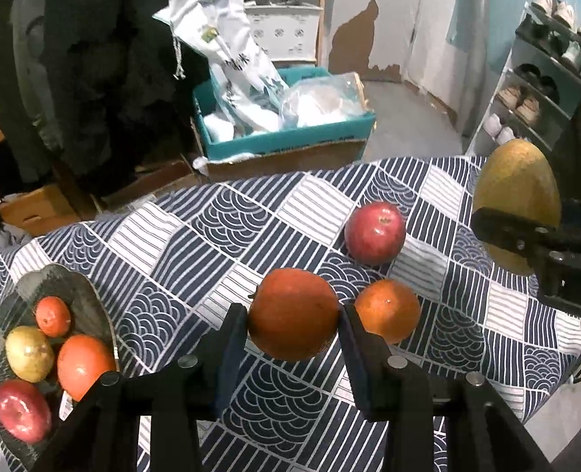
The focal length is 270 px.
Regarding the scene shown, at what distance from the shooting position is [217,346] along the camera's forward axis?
0.082 m

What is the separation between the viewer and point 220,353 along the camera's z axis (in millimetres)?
79

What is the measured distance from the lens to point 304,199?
0.327 meters

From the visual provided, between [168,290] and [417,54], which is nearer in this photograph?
[168,290]

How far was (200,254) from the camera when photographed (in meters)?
0.274

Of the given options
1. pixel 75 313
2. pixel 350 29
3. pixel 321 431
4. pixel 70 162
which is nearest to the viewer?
pixel 321 431

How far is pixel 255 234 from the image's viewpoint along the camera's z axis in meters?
0.304

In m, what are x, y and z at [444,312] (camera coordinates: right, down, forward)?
(0.179, 0.089, 0.269)

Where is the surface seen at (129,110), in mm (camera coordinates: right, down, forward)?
(-353, -278, 469)

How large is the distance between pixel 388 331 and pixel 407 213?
7.47 inches

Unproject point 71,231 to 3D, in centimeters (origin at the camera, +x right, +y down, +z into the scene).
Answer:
(-29.9, -0.8, 27.8)

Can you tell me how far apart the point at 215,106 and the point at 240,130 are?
0.402 ft

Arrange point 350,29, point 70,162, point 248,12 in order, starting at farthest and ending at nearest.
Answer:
1. point 350,29
2. point 248,12
3. point 70,162

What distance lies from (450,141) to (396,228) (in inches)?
51.23

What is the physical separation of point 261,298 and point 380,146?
1148mm

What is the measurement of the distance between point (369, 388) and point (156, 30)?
1.918ft

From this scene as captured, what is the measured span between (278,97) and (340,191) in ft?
0.972

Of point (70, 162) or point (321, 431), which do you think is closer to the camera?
point (321, 431)

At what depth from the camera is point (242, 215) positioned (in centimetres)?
31.1

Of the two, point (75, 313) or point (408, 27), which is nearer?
point (75, 313)

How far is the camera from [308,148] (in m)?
0.512

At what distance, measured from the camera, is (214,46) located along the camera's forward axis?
375 millimetres

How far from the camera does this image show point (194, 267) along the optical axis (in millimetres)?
262
